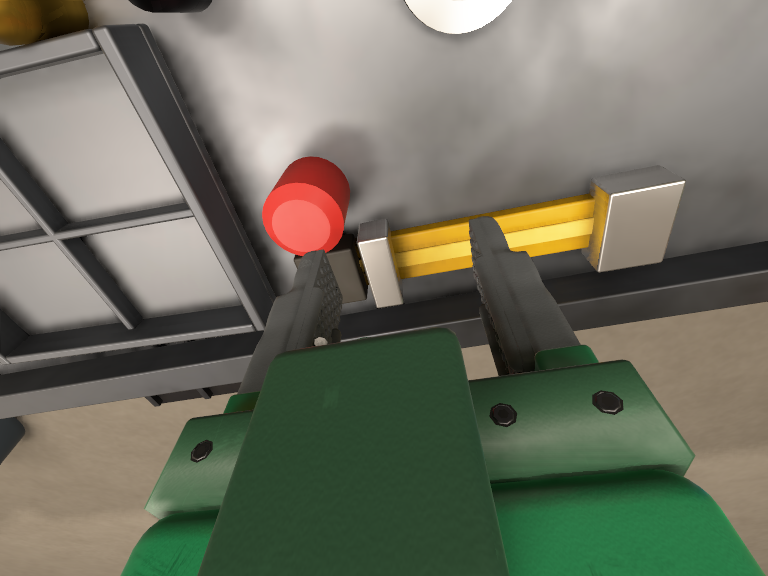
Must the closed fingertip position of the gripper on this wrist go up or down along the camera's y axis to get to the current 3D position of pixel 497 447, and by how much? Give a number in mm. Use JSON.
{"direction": "down", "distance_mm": 39}

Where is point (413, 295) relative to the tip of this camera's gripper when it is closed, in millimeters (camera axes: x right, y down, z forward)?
(16, 18, 121)

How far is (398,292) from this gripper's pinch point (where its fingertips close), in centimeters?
8.8

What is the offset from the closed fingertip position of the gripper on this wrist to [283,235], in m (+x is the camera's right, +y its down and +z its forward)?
(-0.062, -0.017, 0.036)

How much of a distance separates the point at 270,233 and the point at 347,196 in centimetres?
5.1

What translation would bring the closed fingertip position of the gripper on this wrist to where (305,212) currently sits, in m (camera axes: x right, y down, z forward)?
(-0.048, -0.027, 0.027)

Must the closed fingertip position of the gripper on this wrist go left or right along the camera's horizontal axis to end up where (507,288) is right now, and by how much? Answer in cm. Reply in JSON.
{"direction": "right", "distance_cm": 2.9}

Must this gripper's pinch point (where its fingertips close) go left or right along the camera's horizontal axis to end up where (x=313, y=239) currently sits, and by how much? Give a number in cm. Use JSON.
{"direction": "left", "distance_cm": 4.6}

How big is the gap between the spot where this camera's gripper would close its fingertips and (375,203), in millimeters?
88

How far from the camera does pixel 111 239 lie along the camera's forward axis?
0.242m

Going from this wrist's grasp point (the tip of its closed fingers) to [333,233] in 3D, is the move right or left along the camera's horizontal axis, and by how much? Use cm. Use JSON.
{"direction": "left", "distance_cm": 3.5}

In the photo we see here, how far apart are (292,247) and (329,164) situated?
2.21 inches

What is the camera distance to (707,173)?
21.9 cm

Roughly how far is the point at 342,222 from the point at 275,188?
0.038 meters

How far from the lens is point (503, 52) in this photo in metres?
0.183

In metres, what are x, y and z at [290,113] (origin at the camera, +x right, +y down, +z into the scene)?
(-0.052, -0.098, 0.201)

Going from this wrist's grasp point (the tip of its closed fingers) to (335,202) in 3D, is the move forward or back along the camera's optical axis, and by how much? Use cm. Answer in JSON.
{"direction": "forward", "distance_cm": 3.0}

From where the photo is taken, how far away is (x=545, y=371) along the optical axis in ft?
0.230

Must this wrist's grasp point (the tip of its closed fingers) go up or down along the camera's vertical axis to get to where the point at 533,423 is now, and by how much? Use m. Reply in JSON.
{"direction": "down", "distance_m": 0.035}

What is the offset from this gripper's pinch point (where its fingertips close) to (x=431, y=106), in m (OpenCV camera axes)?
(0.019, -0.089, 0.040)
